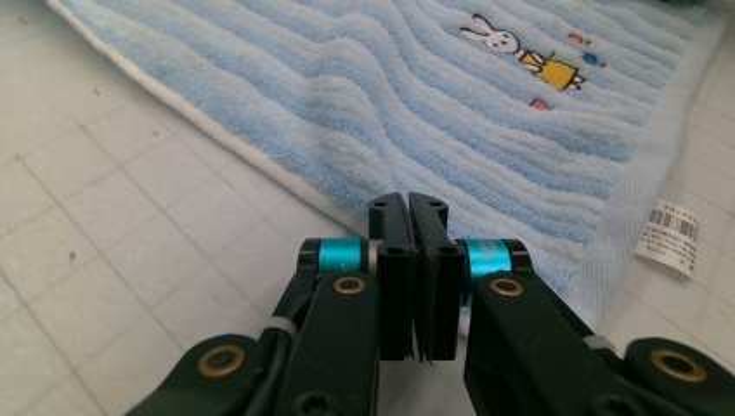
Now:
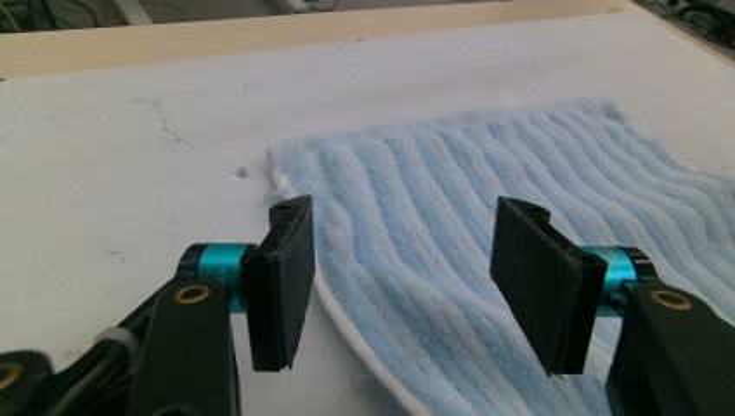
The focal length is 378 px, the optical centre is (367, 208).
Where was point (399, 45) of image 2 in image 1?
out of view
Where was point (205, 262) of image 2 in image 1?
on the gripper
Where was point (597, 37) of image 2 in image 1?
out of view
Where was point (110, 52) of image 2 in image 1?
out of view
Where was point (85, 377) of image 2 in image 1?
on the gripper
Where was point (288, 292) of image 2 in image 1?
on the gripper
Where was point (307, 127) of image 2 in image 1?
out of view
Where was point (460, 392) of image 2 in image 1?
[128, 17]
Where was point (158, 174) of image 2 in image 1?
out of view
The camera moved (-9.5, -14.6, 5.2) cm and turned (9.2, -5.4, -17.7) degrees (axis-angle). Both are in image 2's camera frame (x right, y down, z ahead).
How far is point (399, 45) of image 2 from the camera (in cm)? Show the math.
Same point in image 1: out of view, so can't triangulate
Depth by eye ≈ 27.5 cm
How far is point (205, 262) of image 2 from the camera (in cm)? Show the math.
Same point in image 1: it moves with the camera, so can't triangulate
Depth by eye ≈ 7.7 cm
